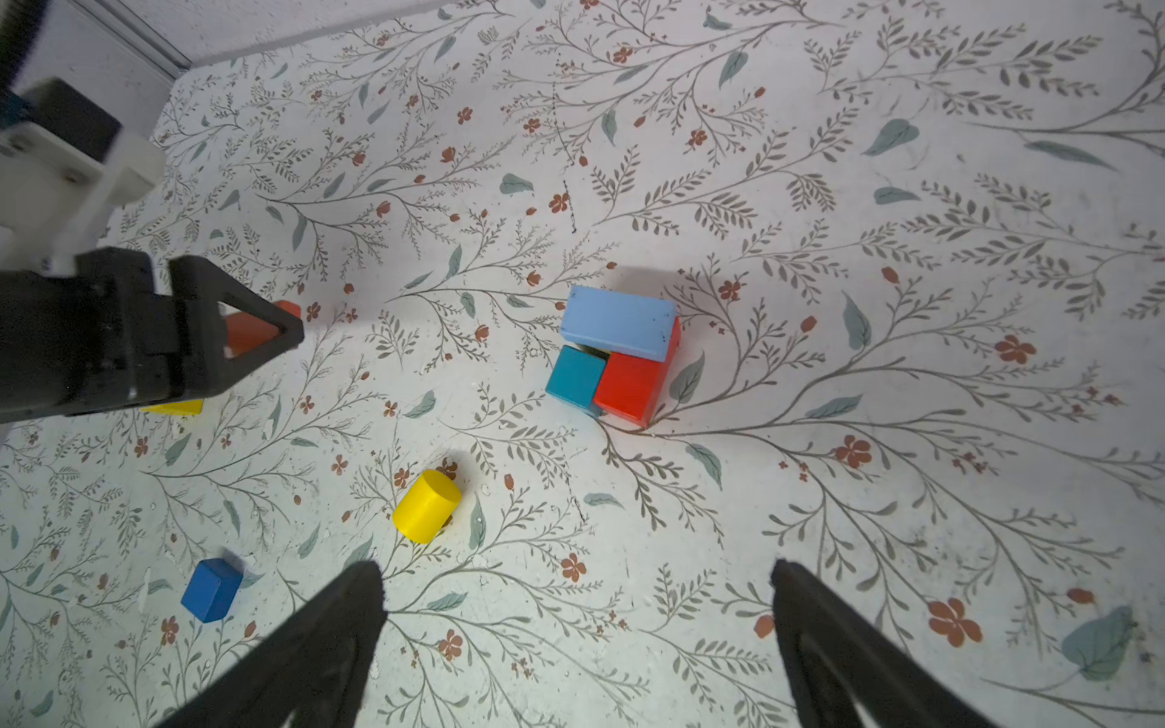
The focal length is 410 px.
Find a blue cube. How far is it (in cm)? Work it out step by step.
Position in the image: (216, 580)
Edge pixels: (190, 580), (232, 599)
Size in the image = sqrt((232 - 190)**2 + (599 - 580)**2) = 46 px
Real size ~ 3.4 cm
Depth = focal length * real size / size in the image = 410 * 3.4 / 46 = 30.3 cm
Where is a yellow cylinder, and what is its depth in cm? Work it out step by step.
Position in the image: (426, 506)
Edge pixels: (407, 493), (445, 520)
Size in the image = sqrt((445 - 407)**2 + (520 - 493)**2) = 47 px
Real size ~ 2.8 cm
Depth = focal length * real size / size in the image = 410 * 2.8 / 47 = 24.4 cm
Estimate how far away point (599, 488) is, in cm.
24.5
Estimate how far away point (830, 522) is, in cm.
20.7
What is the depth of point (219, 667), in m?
0.289
